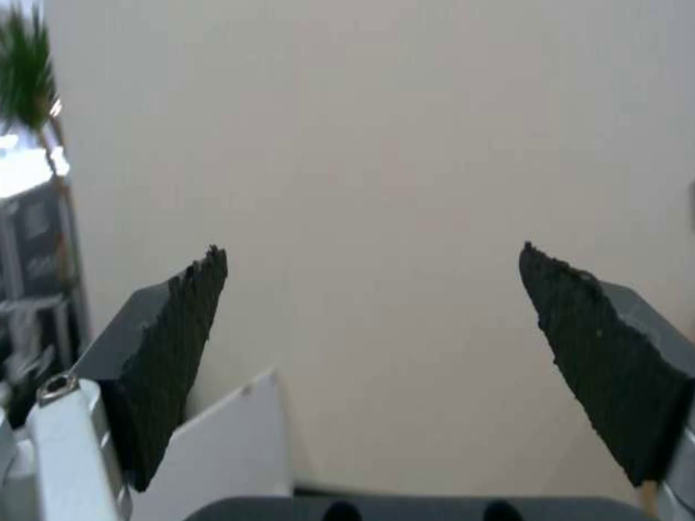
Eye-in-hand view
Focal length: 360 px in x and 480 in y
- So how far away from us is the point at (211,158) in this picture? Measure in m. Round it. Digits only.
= 1.4
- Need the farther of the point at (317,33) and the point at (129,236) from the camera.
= point at (129,236)
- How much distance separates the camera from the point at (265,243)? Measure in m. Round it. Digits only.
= 1.4
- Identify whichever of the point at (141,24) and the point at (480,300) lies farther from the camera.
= point at (141,24)
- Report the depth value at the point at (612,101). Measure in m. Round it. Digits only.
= 0.9
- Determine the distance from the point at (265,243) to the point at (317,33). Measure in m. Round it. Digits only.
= 0.6
